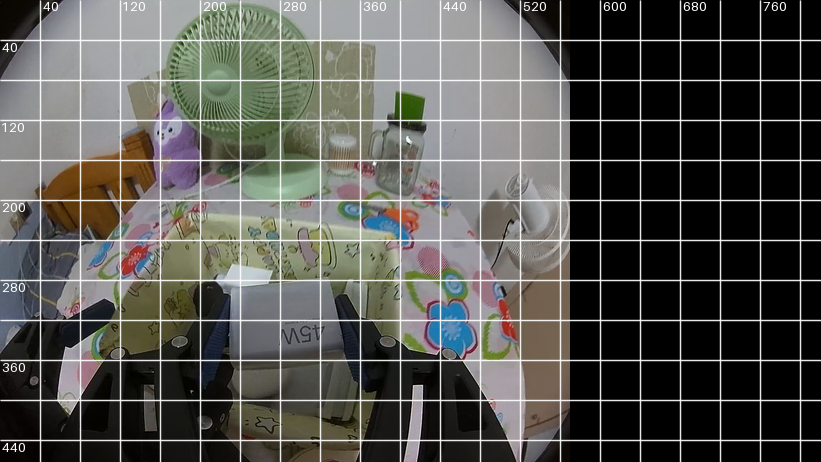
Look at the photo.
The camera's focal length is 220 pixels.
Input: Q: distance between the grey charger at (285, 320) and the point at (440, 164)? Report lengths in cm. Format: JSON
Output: {"result_cm": 57.7}
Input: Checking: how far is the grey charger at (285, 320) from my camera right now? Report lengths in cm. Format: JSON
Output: {"result_cm": 10.2}
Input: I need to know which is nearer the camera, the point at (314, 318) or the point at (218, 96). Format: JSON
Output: {"result": "point at (314, 318)"}
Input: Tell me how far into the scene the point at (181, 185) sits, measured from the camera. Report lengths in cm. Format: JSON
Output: {"result_cm": 43.8}
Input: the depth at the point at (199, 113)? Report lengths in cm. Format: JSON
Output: {"result_cm": 24.8}
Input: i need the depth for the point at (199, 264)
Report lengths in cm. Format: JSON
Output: {"result_cm": 21.9}
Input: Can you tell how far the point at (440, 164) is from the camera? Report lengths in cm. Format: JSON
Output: {"result_cm": 43.3}
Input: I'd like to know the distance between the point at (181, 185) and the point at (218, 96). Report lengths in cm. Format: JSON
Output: {"result_cm": 27.2}
